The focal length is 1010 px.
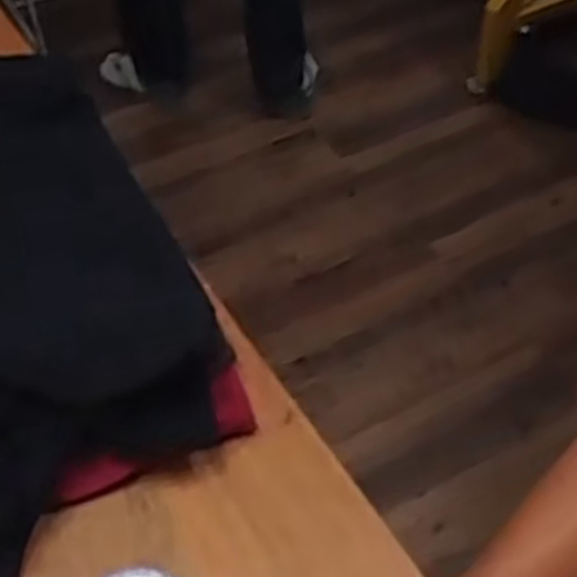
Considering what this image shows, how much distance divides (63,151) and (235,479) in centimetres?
40.3

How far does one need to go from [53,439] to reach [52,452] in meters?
0.011

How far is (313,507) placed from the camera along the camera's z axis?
0.791 meters

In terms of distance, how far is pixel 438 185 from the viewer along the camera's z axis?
88.23 inches

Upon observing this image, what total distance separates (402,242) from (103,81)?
84.5cm

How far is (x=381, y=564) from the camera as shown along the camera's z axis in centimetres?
75.8

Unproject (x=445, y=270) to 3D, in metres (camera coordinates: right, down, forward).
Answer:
(0.315, -0.040, 2.050)

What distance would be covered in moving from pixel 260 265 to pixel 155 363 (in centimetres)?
130.3

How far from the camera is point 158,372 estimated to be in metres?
0.757

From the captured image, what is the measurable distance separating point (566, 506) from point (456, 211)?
1729 millimetres

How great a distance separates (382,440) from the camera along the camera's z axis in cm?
174.4

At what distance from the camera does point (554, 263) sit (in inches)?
80.40

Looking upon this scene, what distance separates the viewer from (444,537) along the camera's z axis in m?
1.636

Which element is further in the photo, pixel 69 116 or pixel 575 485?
pixel 69 116

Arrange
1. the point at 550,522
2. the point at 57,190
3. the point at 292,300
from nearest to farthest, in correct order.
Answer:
1. the point at 550,522
2. the point at 57,190
3. the point at 292,300

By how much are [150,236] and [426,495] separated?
0.901 metres

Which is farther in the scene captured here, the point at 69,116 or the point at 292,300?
the point at 292,300

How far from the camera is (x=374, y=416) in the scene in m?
1.780

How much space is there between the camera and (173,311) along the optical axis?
0.818m

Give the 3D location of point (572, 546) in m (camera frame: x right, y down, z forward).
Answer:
(0.126, 0.113, 0.475)

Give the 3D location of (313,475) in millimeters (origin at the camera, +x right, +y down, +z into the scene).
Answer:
(18, 142, 807)

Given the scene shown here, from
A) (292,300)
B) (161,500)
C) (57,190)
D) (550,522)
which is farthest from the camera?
(292,300)

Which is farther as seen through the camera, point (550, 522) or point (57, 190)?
point (57, 190)
